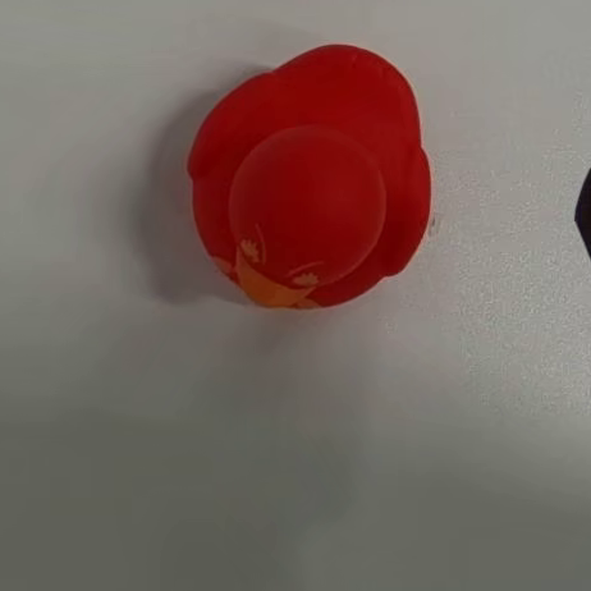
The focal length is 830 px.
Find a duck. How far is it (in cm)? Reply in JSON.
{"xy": [310, 175], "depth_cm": 13.0}
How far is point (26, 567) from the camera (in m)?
0.162
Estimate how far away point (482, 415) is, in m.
0.169
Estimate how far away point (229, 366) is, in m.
0.169
